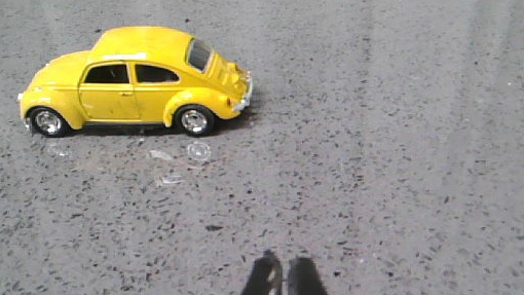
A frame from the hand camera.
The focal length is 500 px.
**Question:** What is the longest measurement of the yellow beetle located at (x=135, y=81)? A rough figure will do.
**Answer:** 10 cm

**Question:** Let me know the depth of the table located at (x=483, y=125). A rough figure will do.
**Answer:** 24 cm

**Question:** Estimate the yellow beetle located at (x=135, y=81)'s real width, not how big it looks in the image. A rough figure will do.
**Answer:** 5 cm

